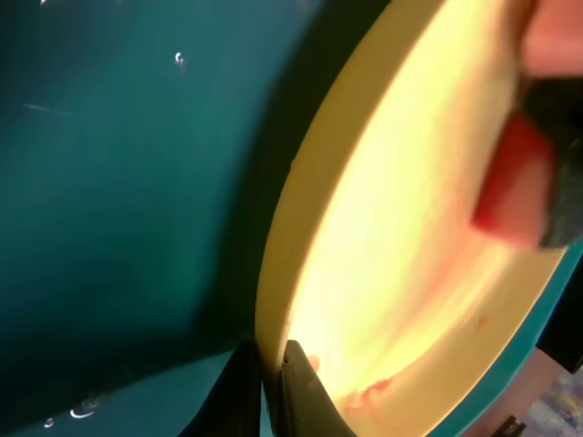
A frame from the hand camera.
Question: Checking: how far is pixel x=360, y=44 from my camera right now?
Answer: Its depth is about 8.5 centimeters.

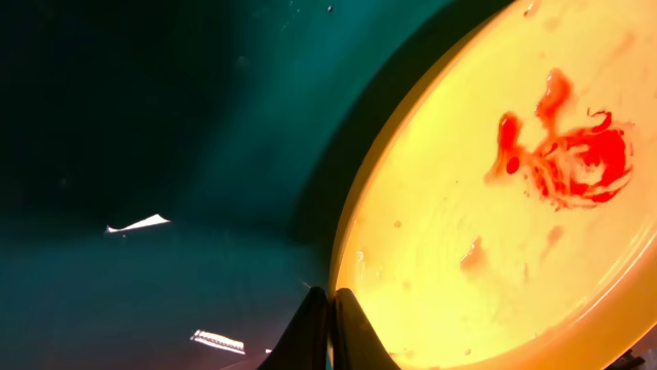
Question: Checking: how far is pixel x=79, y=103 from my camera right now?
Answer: Its depth is about 6.8 centimeters.

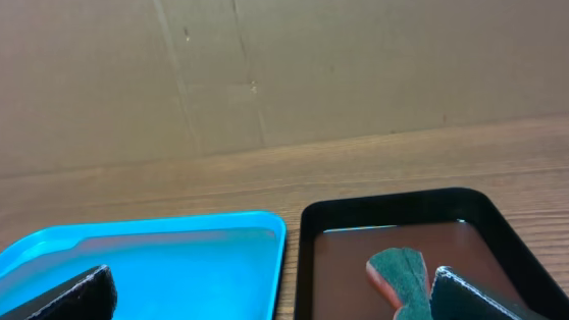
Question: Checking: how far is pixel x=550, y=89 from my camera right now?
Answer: Its depth is about 53.8 centimeters.

